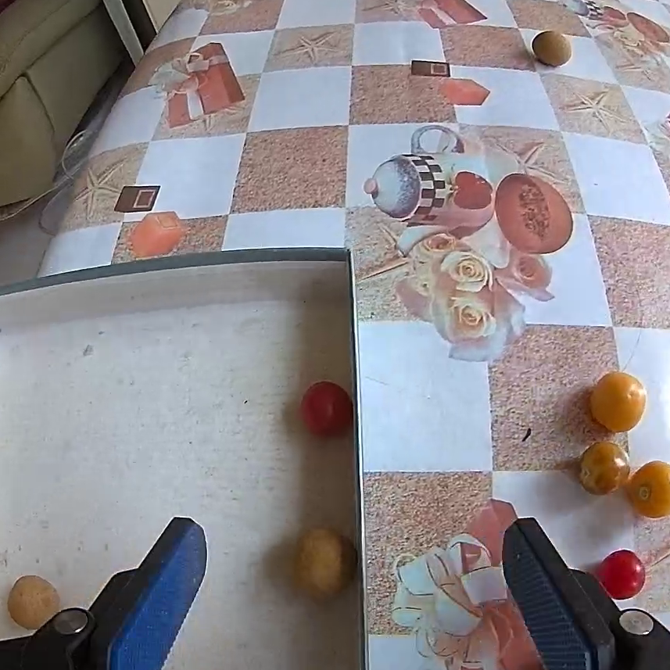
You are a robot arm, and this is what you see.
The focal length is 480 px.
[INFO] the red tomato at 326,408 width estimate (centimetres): 2
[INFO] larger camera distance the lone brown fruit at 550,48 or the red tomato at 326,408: lone brown fruit
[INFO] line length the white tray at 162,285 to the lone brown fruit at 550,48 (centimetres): 29
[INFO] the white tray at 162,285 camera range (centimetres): 20
